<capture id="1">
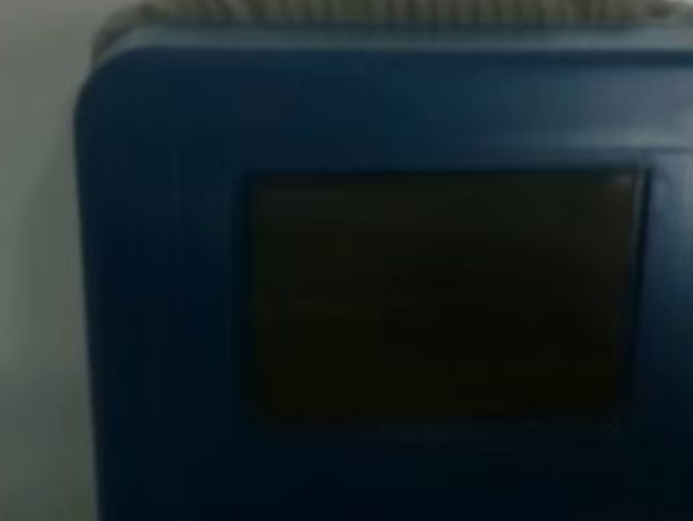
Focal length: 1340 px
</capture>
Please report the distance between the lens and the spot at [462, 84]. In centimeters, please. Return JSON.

{"estimate_cm": 9.8}

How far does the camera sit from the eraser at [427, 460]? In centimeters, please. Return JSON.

{"estimate_cm": 10.5}

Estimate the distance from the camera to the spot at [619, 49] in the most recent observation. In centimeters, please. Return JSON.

{"estimate_cm": 9.9}

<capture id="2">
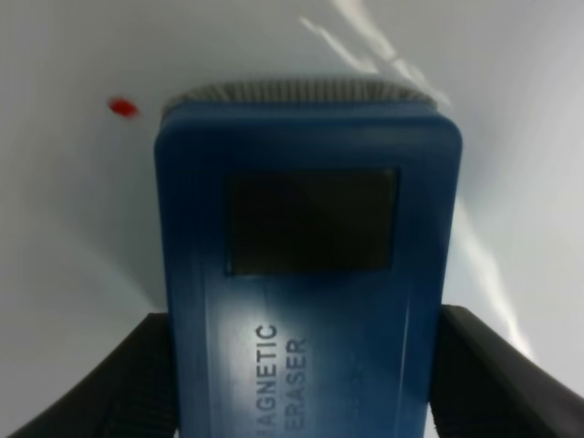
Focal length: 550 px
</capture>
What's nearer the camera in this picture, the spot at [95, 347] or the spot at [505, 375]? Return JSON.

{"estimate": "spot at [505, 375]"}

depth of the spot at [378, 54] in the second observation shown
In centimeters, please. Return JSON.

{"estimate_cm": 11.0}

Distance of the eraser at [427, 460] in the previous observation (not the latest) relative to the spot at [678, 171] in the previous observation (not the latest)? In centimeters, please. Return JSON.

{"estimate_cm": 2.9}

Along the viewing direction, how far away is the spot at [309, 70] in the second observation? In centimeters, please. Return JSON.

{"estimate_cm": 11.0}

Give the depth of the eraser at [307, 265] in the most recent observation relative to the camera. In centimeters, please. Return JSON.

{"estimate_cm": 10.3}

